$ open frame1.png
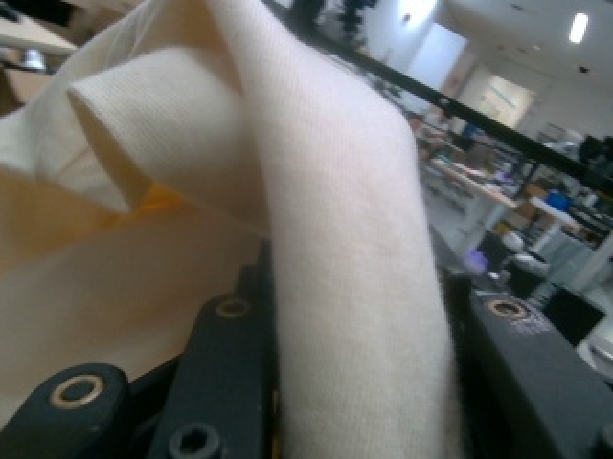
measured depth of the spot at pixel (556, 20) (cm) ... 426.9
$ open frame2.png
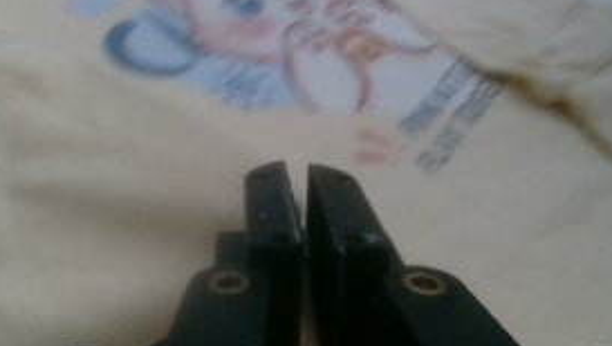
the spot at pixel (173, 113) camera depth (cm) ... 21.0
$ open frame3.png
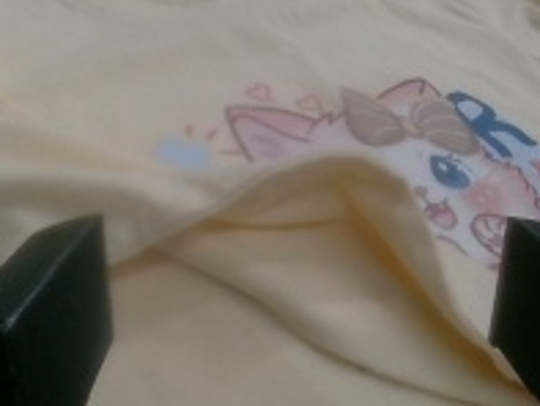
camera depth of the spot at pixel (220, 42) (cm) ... 30.7
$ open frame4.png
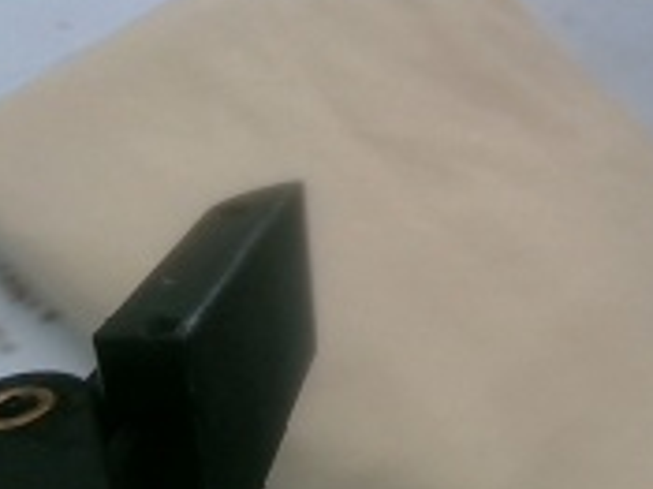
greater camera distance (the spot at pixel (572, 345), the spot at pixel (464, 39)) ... spot at pixel (464, 39)
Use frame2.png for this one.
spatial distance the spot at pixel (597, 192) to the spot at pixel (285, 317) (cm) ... 20.0
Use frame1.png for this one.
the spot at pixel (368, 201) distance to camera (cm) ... 7.5
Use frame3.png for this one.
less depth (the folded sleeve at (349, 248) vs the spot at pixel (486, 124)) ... folded sleeve at (349, 248)
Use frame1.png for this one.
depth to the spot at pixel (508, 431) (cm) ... 6.2
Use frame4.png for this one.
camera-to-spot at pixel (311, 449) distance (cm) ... 19.7
